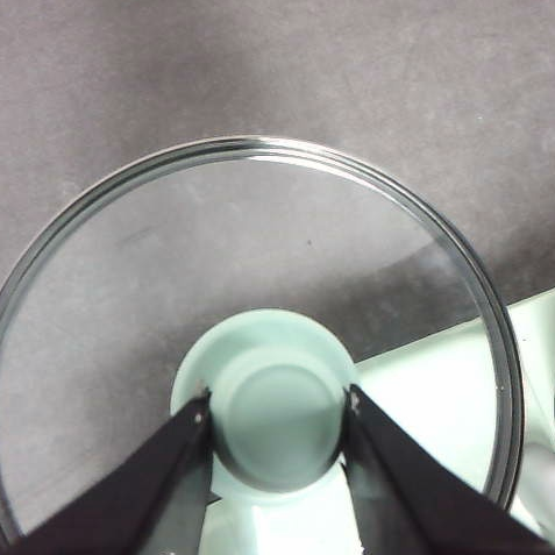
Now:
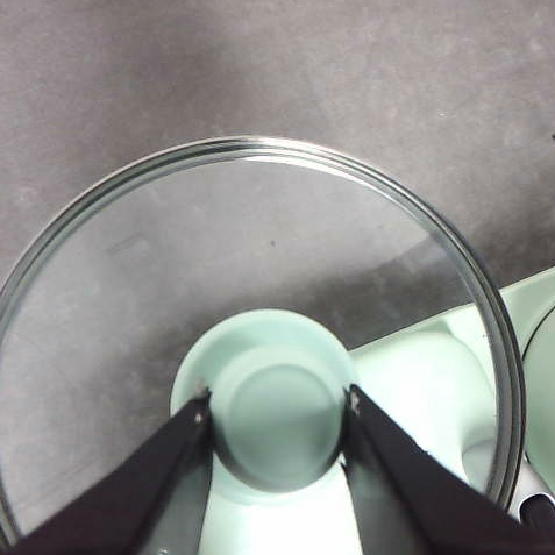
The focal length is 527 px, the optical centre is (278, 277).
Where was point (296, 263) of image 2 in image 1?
[332, 263]
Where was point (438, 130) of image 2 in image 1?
[476, 134]
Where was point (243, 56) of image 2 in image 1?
[284, 56]
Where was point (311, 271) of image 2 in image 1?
[347, 271]
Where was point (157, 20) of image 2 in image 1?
[199, 19]
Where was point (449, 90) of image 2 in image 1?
[488, 94]
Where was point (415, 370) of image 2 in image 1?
[459, 372]
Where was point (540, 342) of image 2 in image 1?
out of view
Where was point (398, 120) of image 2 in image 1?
[436, 123]
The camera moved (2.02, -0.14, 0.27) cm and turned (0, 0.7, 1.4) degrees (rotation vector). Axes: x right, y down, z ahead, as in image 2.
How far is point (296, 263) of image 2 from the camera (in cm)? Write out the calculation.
Same point in image 1: (332, 263)
Lens distortion: small
Without the rotation = (332, 263) rotated by (0, -0.7, -1.4) degrees = (325, 262)
Parallax in x = 325 - 296 = 29 px
Pixels from centre = 325 - 278 = 47 px
Depth = (focal length · move right - pixels from centre · move ahead) / parallax = (527 · 2.02 - 47 · 0.27) / 29 = (1064.54 - 12.69) / 29 = 1051.85 / 29 = 36.3 cm
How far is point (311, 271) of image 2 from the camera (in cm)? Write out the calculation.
Same point in image 1: (347, 271)
Lens distortion: small
Without the rotation = (347, 271) rotated by (0, -0.7, -1.4) degrees = (340, 269)
Parallax in x = 340 - 311 = 29 px
Pixels from centre = 340 - 278 = 62 px
Depth = (focal length · move right - pixels from centre · move ahead) / parallax = (527 · 2.02 - 62 · 0.27) / 29 = (1064.54 - 16.74) / 29 = 1047.8 / 29 = 36.1 cm
